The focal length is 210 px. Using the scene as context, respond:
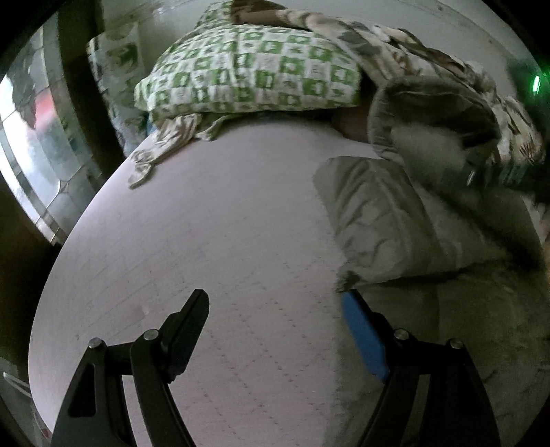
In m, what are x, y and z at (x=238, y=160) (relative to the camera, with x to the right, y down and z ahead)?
(-0.061, -0.134, 0.351)

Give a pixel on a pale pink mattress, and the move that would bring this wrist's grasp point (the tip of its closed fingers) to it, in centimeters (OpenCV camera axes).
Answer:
[213, 240], offset (-7.1, -3.0, 11.5)

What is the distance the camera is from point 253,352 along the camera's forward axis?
165 millimetres

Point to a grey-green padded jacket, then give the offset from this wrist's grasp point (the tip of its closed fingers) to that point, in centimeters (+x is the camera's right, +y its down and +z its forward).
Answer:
[395, 220], offset (11.8, -5.1, 4.9)

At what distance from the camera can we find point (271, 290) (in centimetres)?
20.4

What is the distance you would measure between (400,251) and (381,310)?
5.5 cm

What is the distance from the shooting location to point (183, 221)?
0.267 metres

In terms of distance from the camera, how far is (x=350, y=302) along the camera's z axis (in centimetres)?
9.9

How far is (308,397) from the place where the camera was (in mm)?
136

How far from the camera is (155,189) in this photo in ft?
1.037

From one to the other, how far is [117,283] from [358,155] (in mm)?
469

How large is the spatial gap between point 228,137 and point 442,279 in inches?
17.41

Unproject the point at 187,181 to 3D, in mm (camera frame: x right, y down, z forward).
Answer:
(-143, -92, 323)

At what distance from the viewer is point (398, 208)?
0.609 ft

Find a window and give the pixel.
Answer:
(31,137)

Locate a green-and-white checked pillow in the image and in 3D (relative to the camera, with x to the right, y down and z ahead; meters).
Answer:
(250, 75), at (-0.044, -0.309, 0.316)

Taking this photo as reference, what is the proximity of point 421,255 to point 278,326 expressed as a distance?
0.486ft

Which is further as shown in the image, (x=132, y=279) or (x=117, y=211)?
(x=117, y=211)

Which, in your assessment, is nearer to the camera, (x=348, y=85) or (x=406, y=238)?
(x=406, y=238)

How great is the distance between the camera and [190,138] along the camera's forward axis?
1.311 feet

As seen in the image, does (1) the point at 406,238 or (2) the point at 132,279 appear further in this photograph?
(2) the point at 132,279

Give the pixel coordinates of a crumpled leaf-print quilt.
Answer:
[447, 69]
